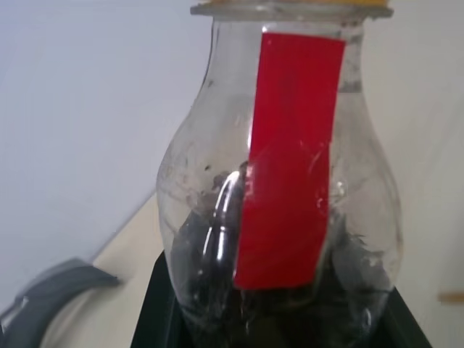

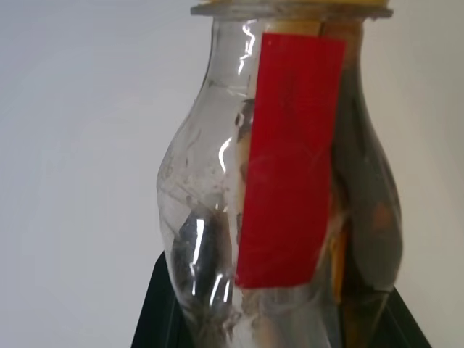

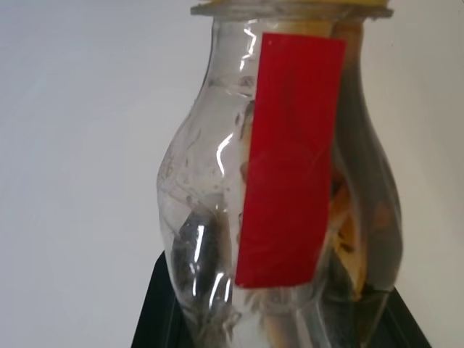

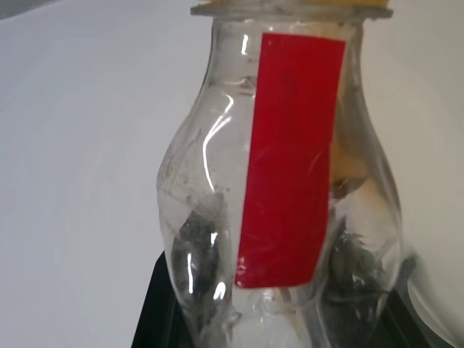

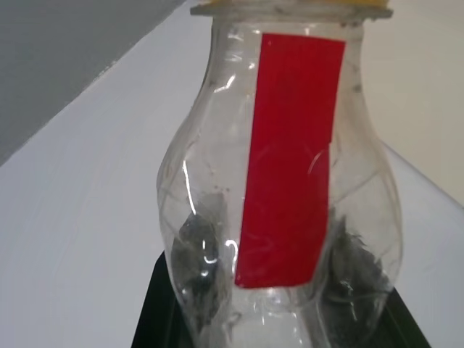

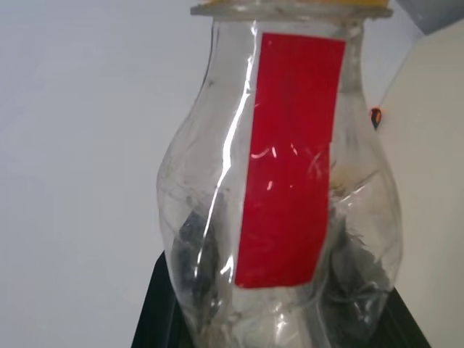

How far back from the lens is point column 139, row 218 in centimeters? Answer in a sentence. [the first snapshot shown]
That's 54.6 centimetres.
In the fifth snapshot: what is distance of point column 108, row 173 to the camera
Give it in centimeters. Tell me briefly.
Roughly 44.4 centimetres from the viewpoint.
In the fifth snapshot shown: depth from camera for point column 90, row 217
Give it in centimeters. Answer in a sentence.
The depth is 43.0 centimetres.
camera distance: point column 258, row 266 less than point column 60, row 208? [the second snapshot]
yes
